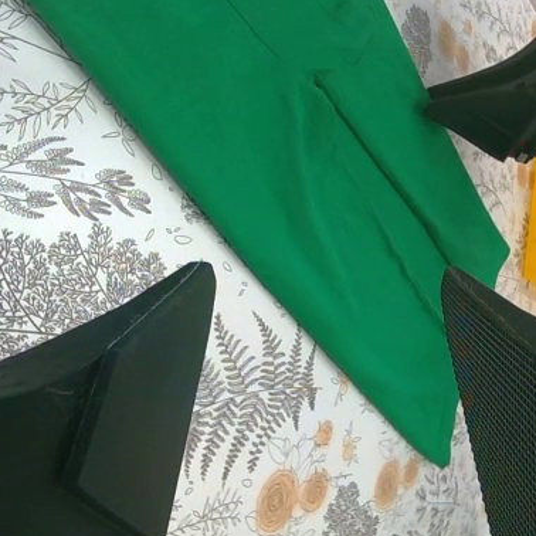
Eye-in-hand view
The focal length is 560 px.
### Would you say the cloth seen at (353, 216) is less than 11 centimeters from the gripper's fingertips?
no

